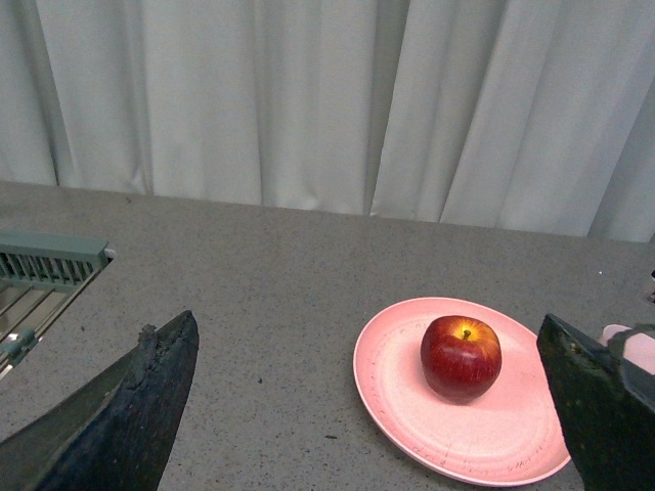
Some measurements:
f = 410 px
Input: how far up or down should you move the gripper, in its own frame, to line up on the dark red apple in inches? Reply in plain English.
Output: 8.1in down in the wrist view.
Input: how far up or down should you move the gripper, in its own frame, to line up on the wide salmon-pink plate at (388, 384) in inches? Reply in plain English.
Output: 10.4in down in the wrist view.
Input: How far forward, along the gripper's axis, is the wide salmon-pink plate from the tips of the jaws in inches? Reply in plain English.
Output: Around 8.7in forward.
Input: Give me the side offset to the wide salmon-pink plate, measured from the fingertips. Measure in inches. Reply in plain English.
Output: I'd say 2.1in to the right.
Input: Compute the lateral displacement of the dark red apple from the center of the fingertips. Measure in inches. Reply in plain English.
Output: Should be 4.5in to the right.
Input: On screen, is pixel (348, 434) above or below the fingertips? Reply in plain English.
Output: In the image, pixel (348, 434) is below the fingertips.
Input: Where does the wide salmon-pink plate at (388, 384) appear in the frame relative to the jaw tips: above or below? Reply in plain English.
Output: In the frame, the wide salmon-pink plate at (388, 384) is below the jaw tips.
